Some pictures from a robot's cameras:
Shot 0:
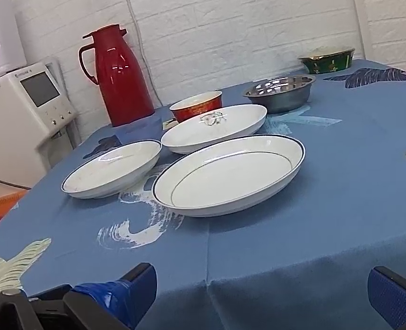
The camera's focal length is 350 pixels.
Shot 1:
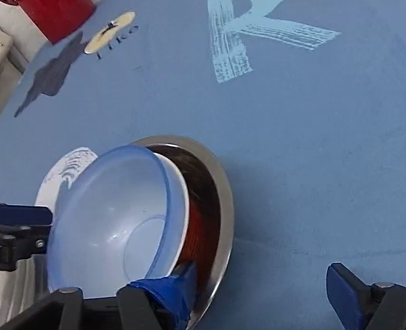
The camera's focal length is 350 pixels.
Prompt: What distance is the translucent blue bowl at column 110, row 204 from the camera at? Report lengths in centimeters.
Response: 19.6 cm

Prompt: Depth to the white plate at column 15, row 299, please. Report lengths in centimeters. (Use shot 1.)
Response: 23.4 cm

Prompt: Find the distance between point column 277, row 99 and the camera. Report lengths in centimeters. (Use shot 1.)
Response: 26.0 cm

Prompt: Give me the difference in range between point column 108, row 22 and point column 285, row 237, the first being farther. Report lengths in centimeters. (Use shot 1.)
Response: 41.4 cm

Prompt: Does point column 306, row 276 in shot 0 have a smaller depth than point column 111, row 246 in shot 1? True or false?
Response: False

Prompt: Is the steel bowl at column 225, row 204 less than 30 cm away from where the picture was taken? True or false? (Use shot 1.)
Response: True

